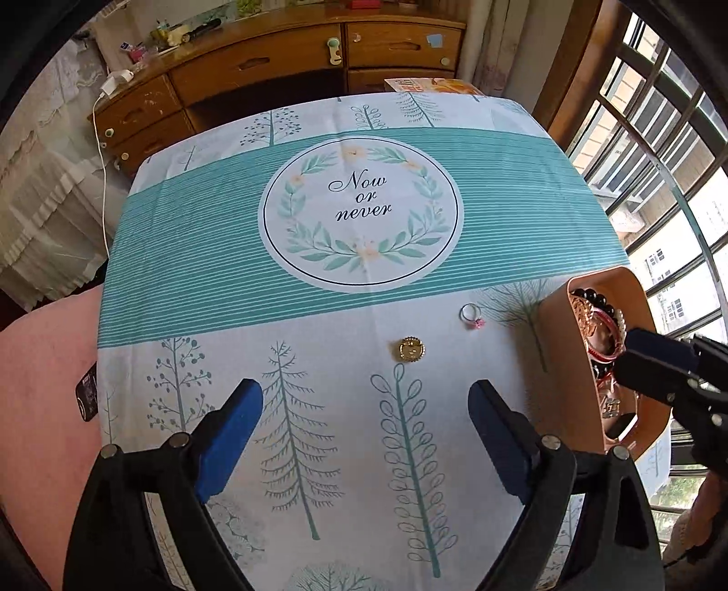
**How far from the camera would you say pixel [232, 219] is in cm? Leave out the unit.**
25.6

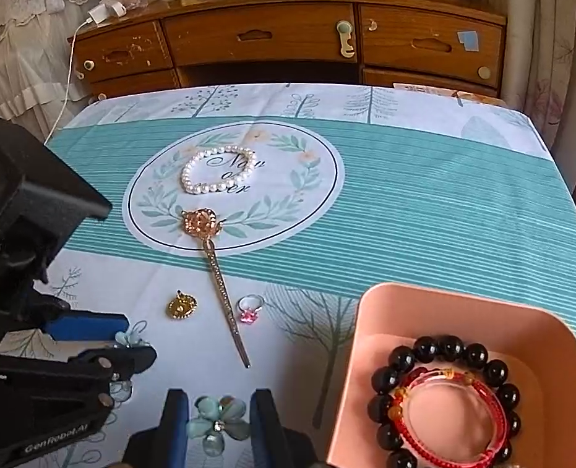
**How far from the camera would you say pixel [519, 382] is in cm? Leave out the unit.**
18.0

